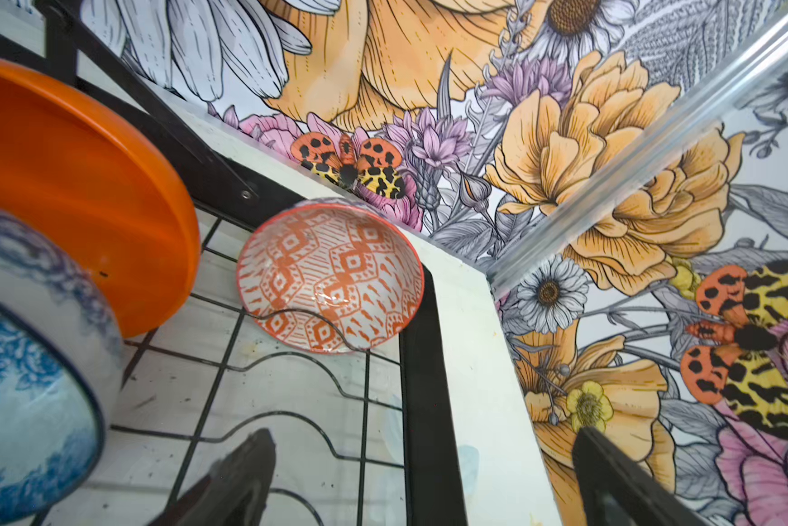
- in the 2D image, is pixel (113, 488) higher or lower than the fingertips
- lower
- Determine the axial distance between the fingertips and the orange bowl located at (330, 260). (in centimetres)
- about 14.3 cm
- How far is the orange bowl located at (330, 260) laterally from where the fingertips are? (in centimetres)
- 6.8 cm to the left
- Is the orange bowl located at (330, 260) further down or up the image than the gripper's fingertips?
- up
